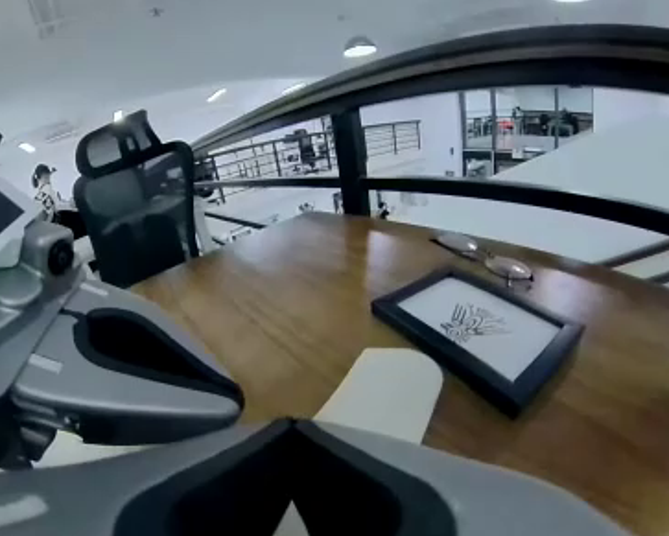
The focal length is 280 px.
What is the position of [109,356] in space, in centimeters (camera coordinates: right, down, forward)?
(-11.4, 4.5, 11.0)

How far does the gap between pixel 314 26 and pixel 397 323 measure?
4.91m

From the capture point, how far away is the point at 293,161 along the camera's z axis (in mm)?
4961

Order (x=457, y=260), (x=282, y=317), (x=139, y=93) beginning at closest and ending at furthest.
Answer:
(x=282, y=317) < (x=457, y=260) < (x=139, y=93)

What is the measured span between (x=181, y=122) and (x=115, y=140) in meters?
3.83

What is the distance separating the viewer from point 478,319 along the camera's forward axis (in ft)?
0.71

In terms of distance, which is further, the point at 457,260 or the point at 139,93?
the point at 139,93

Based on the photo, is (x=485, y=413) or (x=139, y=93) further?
(x=139, y=93)

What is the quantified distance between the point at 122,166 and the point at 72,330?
3.332ft

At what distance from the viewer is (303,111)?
636 millimetres

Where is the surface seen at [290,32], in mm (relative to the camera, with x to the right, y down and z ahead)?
(-536, -3469, 3385)

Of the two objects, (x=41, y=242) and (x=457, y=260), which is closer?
(x=41, y=242)

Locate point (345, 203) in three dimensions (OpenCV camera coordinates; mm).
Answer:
(27, -153, 657)

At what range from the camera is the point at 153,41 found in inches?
96.54

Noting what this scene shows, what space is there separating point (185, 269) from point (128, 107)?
14.306 ft

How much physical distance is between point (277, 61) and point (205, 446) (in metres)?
5.01

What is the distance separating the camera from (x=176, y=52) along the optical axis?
276.2 cm

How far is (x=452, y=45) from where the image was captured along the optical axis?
0.35 m

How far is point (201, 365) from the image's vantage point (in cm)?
12.5

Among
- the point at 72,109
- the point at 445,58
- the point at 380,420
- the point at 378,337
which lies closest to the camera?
the point at 380,420

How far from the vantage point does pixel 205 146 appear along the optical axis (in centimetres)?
111.3

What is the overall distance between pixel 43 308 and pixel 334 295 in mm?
251

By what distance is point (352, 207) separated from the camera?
65.0 cm
